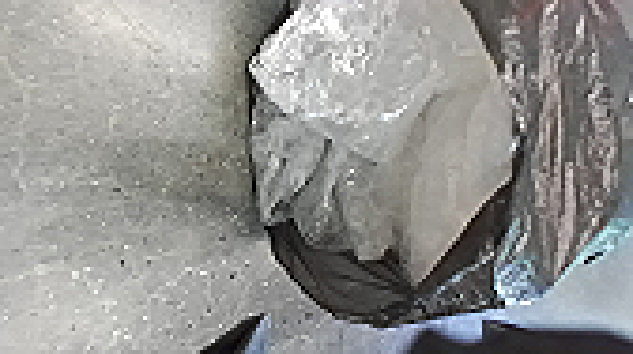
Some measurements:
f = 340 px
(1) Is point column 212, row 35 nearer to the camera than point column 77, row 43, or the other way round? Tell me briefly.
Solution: point column 77, row 43
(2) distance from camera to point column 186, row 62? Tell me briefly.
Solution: Around 30.0 centimetres.
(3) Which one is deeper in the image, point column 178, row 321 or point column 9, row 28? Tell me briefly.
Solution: Point column 178, row 321, I'd say.
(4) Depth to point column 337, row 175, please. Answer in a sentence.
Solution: I'd estimate 26.9 centimetres.
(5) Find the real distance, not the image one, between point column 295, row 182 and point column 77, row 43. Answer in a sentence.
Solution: They're about 19.8 centimetres apart.
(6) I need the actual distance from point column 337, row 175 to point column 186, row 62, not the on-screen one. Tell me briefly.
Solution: Roughly 16.7 centimetres in a straight line.
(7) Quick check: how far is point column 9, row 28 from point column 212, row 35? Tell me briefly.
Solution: Roughly 14.3 centimetres.
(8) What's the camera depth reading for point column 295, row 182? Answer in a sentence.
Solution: I'd say 28.3 centimetres.
